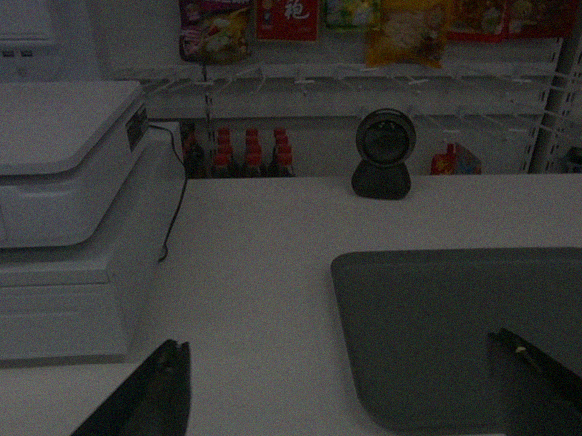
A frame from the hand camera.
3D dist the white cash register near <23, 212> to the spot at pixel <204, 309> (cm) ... 20.5
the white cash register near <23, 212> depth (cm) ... 35.4
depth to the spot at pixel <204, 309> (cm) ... 49.4
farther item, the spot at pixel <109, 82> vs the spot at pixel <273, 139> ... spot at pixel <273, 139>
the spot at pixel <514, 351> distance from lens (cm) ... 9.1
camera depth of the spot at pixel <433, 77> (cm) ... 117.5
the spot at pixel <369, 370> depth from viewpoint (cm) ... 40.9
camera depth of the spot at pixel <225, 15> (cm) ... 104.5
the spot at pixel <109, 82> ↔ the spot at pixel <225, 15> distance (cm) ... 54.9
